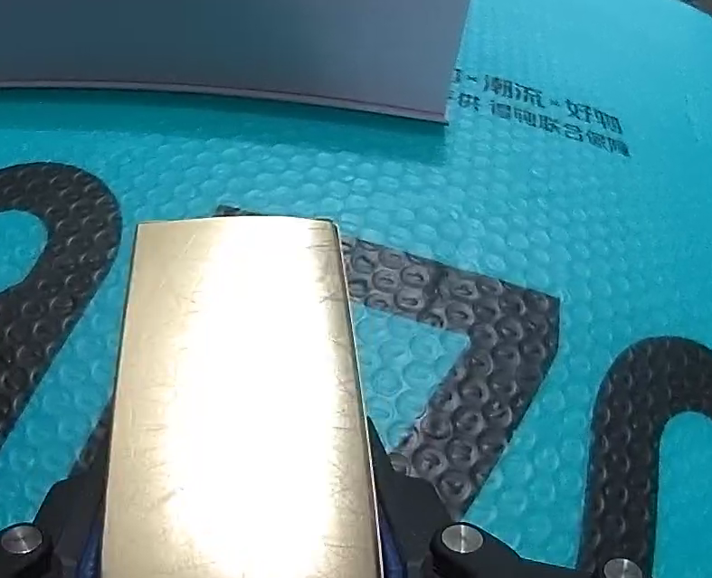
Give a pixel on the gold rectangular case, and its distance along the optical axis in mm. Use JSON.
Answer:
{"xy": [245, 464], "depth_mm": 89}

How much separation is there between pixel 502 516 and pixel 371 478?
0.050 meters

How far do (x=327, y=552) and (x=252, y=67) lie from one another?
6.88 inches

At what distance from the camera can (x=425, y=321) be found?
0.154 metres

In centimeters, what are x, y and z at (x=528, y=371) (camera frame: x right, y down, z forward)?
(4.9, 2.2, 14.9)

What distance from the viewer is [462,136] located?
0.209m

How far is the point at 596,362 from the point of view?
6.05 inches

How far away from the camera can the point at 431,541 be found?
83 mm

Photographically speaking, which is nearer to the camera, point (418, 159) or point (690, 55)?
point (418, 159)

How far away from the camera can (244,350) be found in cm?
10.1

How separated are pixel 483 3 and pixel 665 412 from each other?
10.00 inches

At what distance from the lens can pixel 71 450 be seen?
0.116 metres

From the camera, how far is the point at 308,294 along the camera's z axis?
0.110m

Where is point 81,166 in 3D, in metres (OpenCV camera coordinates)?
(-0.095, -0.044, 0.175)

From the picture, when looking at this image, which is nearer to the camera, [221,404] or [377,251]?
[221,404]

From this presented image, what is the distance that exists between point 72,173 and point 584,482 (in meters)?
0.187

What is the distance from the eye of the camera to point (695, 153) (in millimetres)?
232

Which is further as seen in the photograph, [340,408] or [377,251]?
[377,251]
